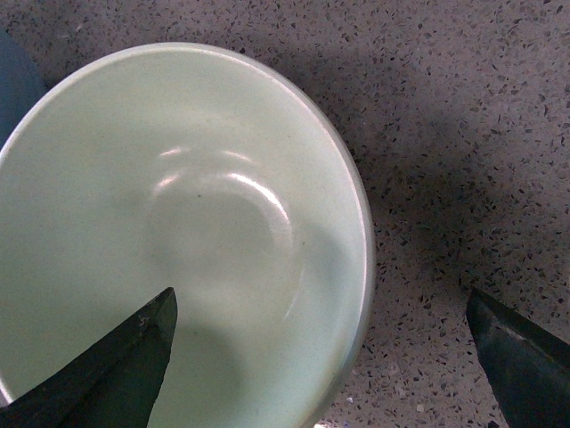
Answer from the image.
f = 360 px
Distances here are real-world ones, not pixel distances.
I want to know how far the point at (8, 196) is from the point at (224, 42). 11.3 centimetres
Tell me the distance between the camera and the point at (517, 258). 13.7 centimetres
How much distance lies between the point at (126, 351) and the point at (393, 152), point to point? 12.3 centimetres
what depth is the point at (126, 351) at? 7.4 centimetres
